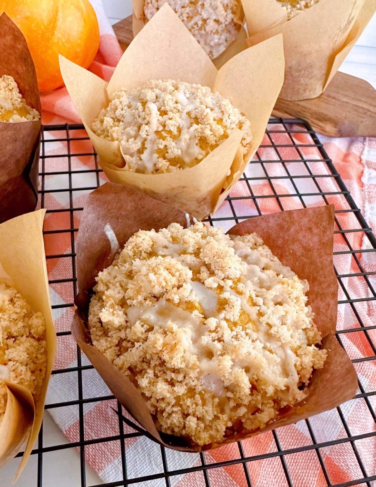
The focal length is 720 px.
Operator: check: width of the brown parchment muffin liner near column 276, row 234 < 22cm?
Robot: Yep.
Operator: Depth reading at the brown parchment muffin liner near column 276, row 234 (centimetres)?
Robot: 25.7cm.
